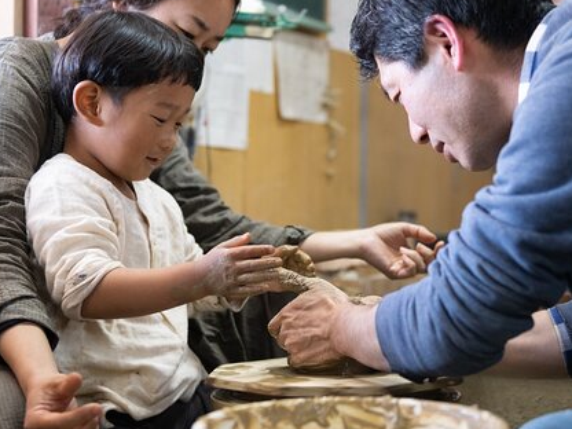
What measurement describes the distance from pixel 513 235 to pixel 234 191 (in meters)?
2.69

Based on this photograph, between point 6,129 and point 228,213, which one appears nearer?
point 6,129

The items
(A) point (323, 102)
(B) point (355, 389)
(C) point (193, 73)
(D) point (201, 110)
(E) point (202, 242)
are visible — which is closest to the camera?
(B) point (355, 389)

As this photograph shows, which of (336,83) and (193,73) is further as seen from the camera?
(336,83)

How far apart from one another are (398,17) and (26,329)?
2.74 ft

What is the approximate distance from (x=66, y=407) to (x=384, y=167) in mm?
3717

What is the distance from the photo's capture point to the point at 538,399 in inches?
102

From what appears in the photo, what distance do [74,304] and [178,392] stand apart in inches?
14.3

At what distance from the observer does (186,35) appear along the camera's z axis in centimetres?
234

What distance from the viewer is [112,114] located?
1991mm

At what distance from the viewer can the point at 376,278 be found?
3712mm

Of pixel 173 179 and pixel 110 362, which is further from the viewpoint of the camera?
pixel 173 179

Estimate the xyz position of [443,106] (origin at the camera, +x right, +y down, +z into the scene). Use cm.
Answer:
(28, -19, 183)

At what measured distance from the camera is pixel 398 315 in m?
1.56

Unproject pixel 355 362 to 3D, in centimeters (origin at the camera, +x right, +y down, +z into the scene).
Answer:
(12, 26, 183)

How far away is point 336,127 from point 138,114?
276cm

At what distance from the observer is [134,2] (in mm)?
2335

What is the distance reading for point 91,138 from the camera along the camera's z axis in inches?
79.8

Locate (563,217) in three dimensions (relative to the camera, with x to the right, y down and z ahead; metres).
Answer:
(0.37, 0.00, 1.35)

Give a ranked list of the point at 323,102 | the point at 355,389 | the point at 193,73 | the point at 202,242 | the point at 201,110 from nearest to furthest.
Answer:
1. the point at 355,389
2. the point at 193,73
3. the point at 202,242
4. the point at 201,110
5. the point at 323,102

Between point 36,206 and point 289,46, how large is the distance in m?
2.63

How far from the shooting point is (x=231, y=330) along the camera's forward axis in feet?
7.84

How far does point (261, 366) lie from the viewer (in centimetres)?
195
